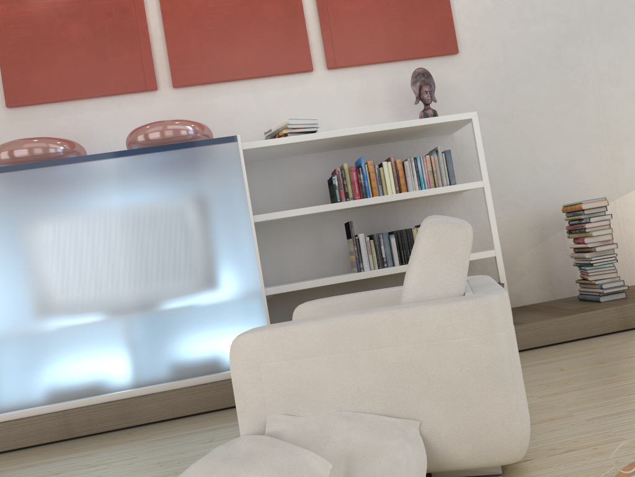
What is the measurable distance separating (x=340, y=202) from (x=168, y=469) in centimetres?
190

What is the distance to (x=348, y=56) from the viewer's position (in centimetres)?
401

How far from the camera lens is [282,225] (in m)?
3.93

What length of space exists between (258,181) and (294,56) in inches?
37.1

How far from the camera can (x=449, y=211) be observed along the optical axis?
161 inches

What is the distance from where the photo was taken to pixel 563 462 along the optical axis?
176cm

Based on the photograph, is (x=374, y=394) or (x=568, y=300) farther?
(x=568, y=300)

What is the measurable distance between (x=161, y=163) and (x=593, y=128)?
3.25m

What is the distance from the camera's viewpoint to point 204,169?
3.21 meters

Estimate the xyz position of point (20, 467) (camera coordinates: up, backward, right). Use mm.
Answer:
(-1111, -2667, -1442)

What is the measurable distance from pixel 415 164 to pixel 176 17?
6.48 ft

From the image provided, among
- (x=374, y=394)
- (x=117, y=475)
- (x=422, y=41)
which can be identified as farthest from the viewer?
(x=422, y=41)

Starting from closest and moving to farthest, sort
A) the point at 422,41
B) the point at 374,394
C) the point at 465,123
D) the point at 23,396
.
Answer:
the point at 374,394 < the point at 23,396 < the point at 465,123 < the point at 422,41

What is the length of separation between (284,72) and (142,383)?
230 centimetres

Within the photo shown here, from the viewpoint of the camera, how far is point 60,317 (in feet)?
10.1

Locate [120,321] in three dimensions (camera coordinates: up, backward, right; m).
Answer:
(-0.47, -3.11, -1.11)

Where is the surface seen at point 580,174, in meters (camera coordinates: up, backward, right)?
(0.49, -4.22, 2.02)

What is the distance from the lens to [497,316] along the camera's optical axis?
65.0 inches

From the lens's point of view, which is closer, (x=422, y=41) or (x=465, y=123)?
(x=465, y=123)

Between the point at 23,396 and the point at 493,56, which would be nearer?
the point at 23,396

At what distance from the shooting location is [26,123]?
3754 mm

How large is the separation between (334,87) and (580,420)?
278cm

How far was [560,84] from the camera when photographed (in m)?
4.24
